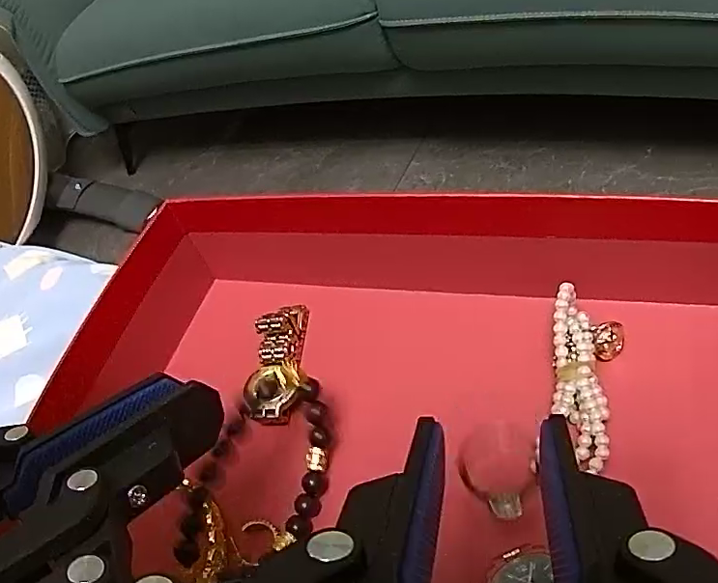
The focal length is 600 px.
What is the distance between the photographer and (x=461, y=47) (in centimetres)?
64.7

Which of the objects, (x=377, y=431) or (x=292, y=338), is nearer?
(x=377, y=431)

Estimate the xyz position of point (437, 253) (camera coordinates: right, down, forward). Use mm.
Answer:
(28, -14, 211)

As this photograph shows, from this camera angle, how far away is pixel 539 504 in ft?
0.527

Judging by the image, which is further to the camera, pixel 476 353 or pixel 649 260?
pixel 476 353

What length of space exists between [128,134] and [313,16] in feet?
2.259

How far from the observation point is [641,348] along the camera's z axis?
181 mm

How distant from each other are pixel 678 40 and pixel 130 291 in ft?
1.871

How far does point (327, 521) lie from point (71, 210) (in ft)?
3.894

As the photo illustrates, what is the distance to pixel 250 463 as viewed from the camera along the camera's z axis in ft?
0.670

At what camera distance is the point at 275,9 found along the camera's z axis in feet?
2.370

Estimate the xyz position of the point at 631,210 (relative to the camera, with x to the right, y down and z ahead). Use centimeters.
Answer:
(8.2, -2.5, 16.6)

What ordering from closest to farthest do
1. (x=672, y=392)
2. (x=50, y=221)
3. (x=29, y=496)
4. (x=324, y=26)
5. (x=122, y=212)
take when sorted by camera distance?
(x=29, y=496) < (x=672, y=392) < (x=324, y=26) < (x=122, y=212) < (x=50, y=221)

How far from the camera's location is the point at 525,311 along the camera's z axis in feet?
0.677

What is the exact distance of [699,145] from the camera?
0.768 metres

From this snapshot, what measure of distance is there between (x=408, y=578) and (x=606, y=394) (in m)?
0.121

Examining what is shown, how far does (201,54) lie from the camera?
80.3cm

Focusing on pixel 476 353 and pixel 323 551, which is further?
pixel 476 353

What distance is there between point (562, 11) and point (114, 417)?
0.594 m

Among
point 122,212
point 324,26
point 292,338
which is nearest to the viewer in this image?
point 292,338

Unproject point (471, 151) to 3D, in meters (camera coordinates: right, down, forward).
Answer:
(0.176, -0.227, 0.928)

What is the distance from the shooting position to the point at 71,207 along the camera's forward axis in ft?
3.781

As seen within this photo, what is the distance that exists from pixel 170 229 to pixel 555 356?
16.3 centimetres
